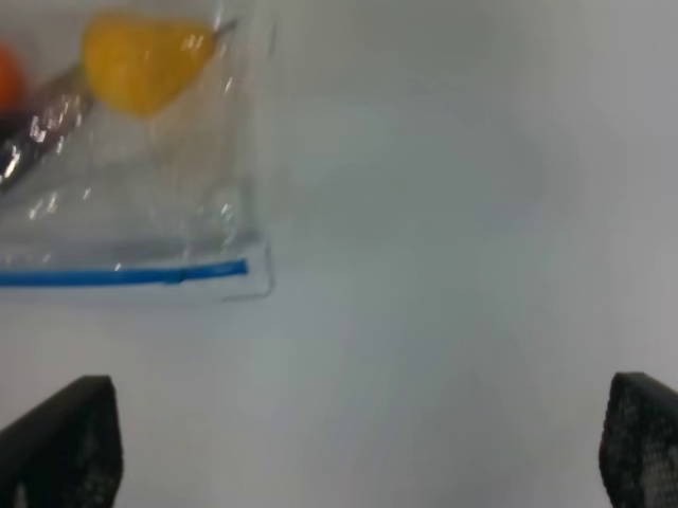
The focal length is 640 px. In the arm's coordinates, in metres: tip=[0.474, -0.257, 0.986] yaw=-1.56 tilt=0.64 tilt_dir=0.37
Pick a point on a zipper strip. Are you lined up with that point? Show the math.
Zipper strip: at (128, 275)
Going straight down, the gripper lands at: (458, 397)
Offset right in the image ≈ -0.208 m
Offset up in the image ≈ 0.078 m
Image right, in the arm's axes = (cos(yaw), sin(yaw)) = (cos(-1.56), sin(-1.56)) = (0.011, -1.000)
Image up, in the arm's axes = (-sin(yaw), cos(yaw)) = (1.000, 0.011)
Move = offset right × image right + offset up × image up = -0.208 × (0.011, -1.000) + 0.078 × (1.000, 0.011) = (0.076, 0.209) m
New position = tip + move = (0.474, -0.257) + (0.076, 0.209) = (0.550, -0.048) m
Length of the move = √(0.076² + 0.209²) = 0.222 m
Lined up (within 0.02 m)? 0.222 ≥ 0.02, so no
